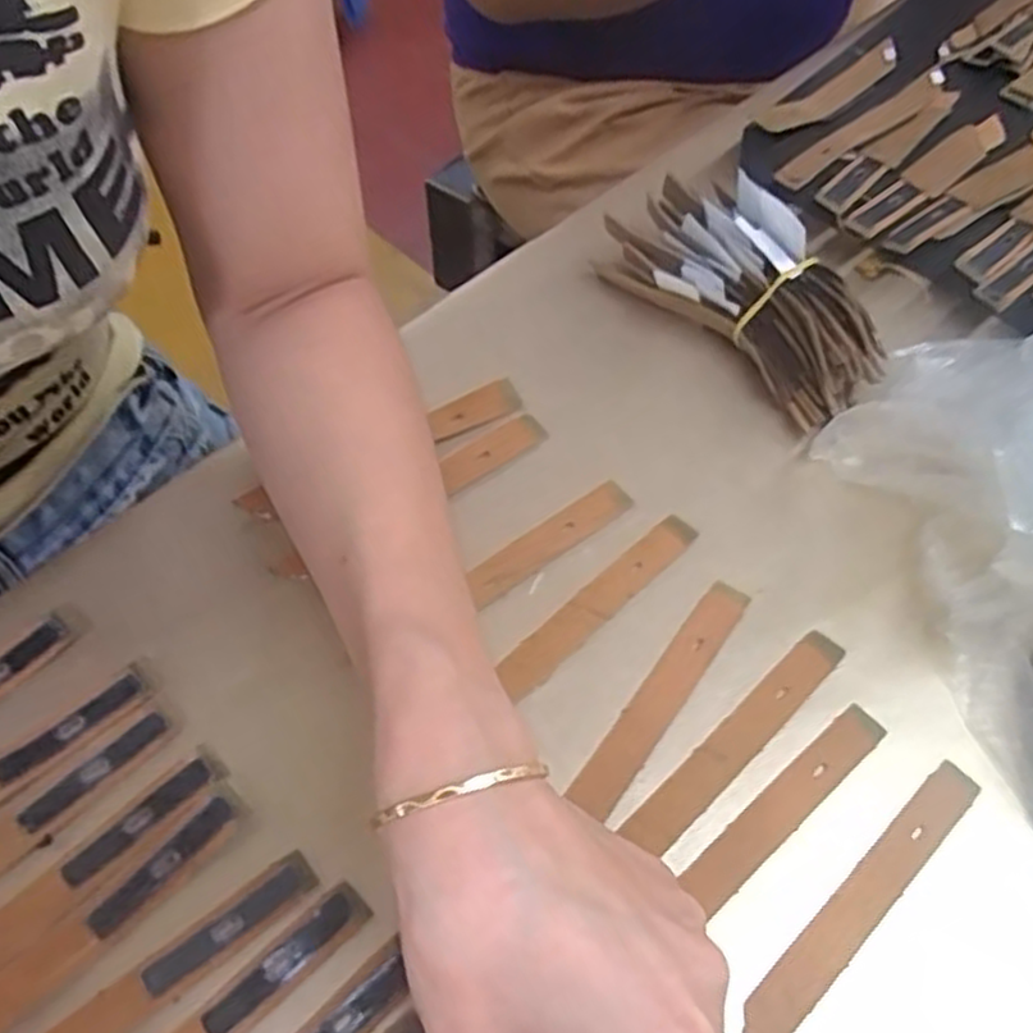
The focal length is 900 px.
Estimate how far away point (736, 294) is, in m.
0.399
